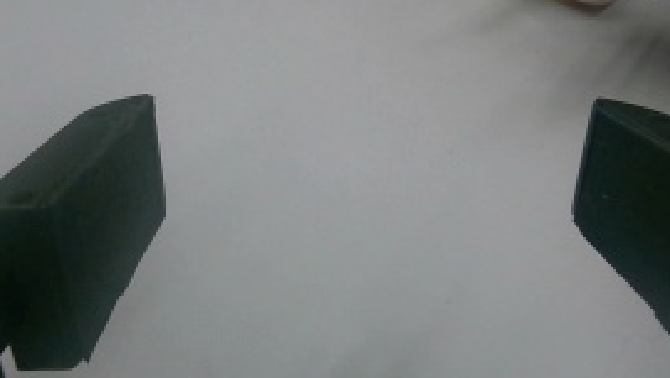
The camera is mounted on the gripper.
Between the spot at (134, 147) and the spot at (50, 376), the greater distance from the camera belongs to the spot at (50, 376).
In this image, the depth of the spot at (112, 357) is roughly 5.8 in.
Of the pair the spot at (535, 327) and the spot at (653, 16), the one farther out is the spot at (653, 16).
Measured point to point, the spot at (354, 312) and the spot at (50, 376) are 3.3 in apart.
